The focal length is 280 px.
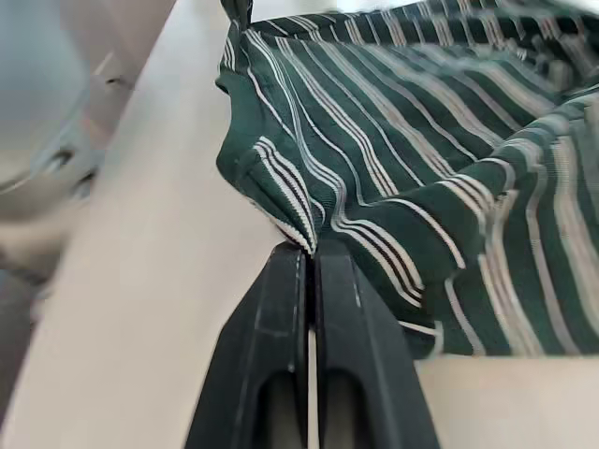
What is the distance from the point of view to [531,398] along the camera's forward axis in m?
0.12

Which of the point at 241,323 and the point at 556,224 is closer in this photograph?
the point at 241,323

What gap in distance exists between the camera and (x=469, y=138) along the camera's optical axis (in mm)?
174

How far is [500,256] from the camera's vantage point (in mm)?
126

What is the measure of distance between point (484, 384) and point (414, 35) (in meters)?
0.29

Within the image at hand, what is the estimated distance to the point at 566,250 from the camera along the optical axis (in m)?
0.13

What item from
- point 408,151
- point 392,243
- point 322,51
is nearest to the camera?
point 392,243

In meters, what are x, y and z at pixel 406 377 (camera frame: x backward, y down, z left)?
(-0.053, 0.026, -0.019)

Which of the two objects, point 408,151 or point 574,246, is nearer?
point 574,246

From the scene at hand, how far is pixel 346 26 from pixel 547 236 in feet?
0.88

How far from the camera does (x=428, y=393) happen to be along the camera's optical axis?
0.12 m

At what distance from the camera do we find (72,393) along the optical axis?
0.13 meters

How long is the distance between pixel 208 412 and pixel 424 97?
0.22 metres

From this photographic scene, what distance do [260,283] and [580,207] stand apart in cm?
15.4

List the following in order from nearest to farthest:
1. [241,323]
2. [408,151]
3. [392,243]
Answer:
[241,323] < [392,243] < [408,151]

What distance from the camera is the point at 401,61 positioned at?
0.24 metres

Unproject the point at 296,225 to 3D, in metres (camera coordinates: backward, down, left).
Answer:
(-0.092, -0.004, 0.002)

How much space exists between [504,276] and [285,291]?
0.355ft

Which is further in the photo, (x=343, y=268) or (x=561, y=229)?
(x=561, y=229)

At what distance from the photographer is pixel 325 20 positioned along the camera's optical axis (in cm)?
28.5

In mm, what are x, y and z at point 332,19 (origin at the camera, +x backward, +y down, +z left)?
(-285, -220, -29)

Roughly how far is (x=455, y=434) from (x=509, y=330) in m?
0.05

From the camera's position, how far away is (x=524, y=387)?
11.7 centimetres
